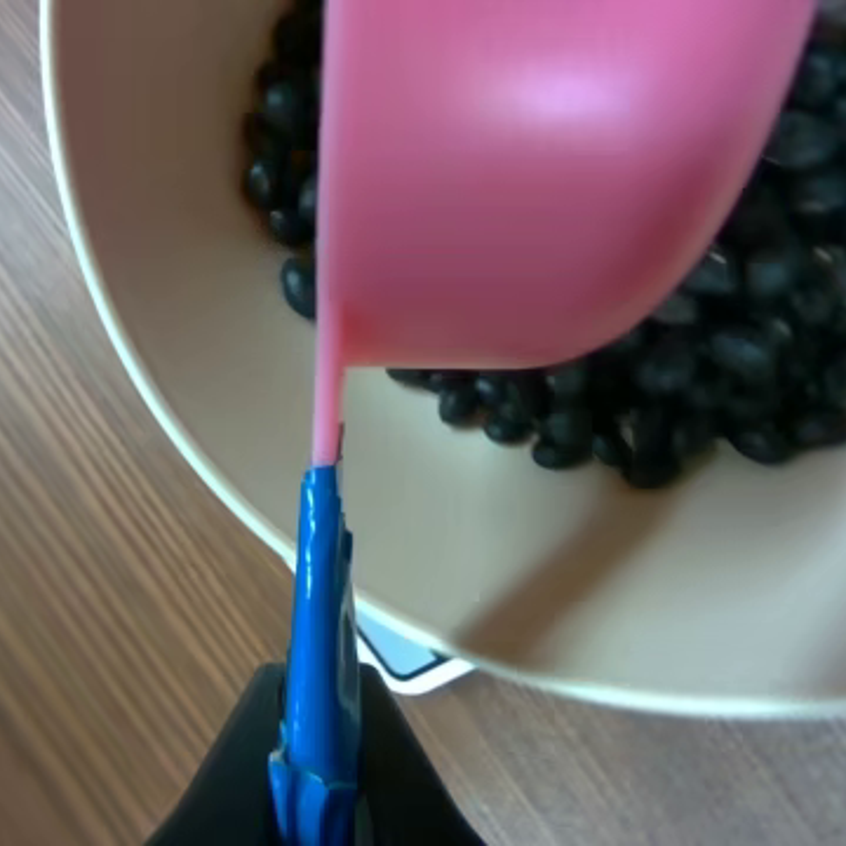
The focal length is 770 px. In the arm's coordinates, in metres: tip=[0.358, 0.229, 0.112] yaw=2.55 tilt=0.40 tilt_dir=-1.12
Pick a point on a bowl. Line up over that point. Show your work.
Bowl: at (842, 583)
Going straight down, the gripper lands at: (367, 628)
Gap right in the image ≈ 0.066 m
Gap up in the image ≈ 0.007 m
Image right, in the arm's axes = (cos(yaw), sin(yaw)) = (cos(2.55), sin(2.55)) = (-0.830, 0.558)
Image up, in the arm's axes = (-sin(yaw), cos(yaw)) = (-0.558, -0.830)
Move = gap right × image right + gap up × image up = 0.066 × (-0.830, 0.558) + 0.007 × (-0.558, -0.830) = (-0.059, 0.031) m
New position = tip + move = (0.358, 0.229) + (-0.059, 0.031) = (0.299, 0.260) m
Distance to move = √((-0.059)² + 0.031²) = 0.067 m
Lined up before moving (within 0.02 m)? 0.067 ≥ 0.02, so no
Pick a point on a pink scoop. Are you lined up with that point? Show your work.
Pink scoop: at (546, 130)
Going straight down, the gripper lands at: (367, 628)
Gap right in the image ≈ 0.023 m
Gap up in the image ≈ 0.067 m
Image right, in the arm's axes = (cos(yaw), sin(yaw)) = (cos(2.55), sin(2.55)) = (-0.830, 0.558)
Image up, in the arm's axes = (-sin(yaw), cos(yaw)) = (-0.558, -0.830)
Move = gap right × image right + gap up × image up = 0.023 × (-0.830, 0.558) + 0.067 × (-0.558, -0.830) = (-0.056, -0.043) m
New position = tip + move = (0.358, 0.229) + (-0.056, -0.043) = (0.302, 0.186) m
Distance to move = √((-0.056)² + (-0.043)²) = 0.071 m
Lined up (within 0.02 m)? 0.071 ≥ 0.02, so no
